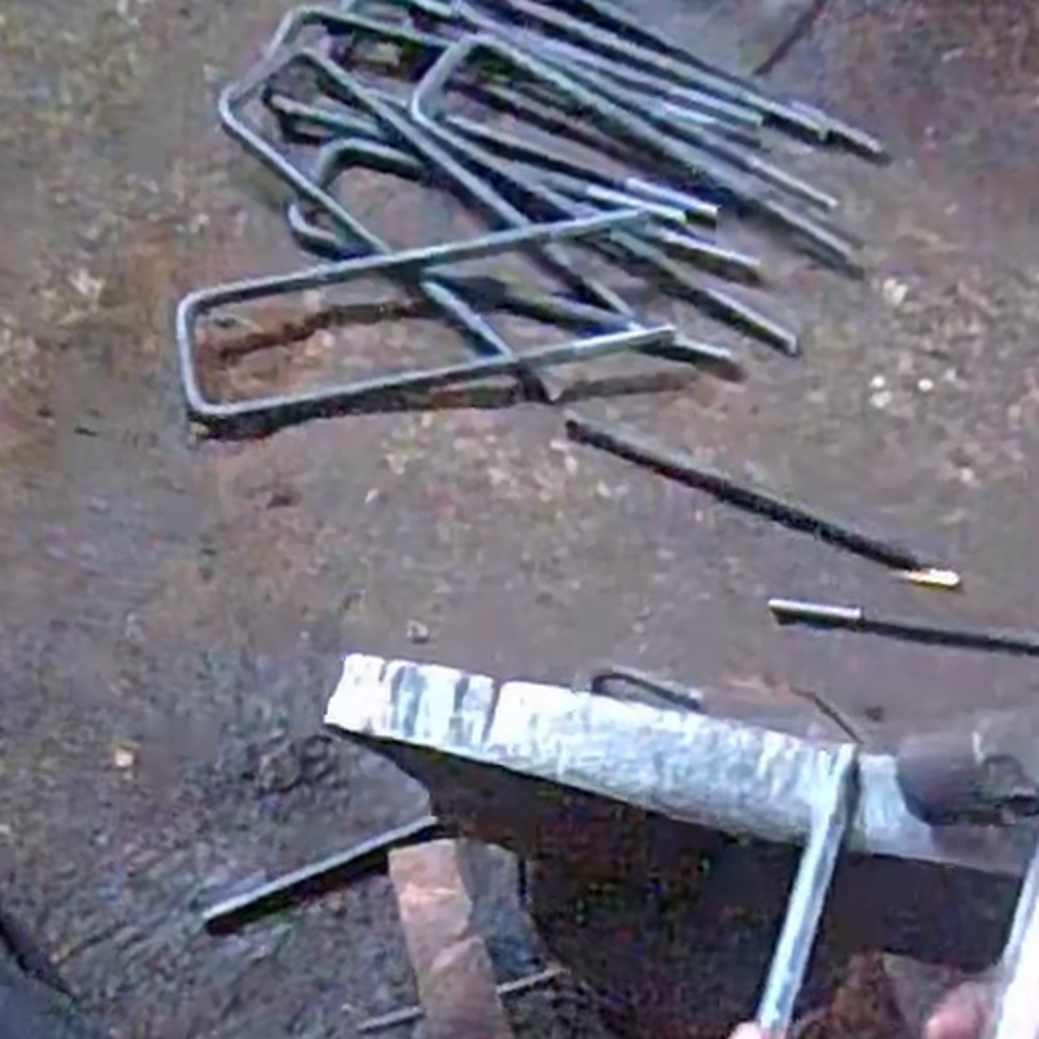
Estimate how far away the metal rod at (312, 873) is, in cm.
89.6
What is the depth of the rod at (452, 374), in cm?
106.8
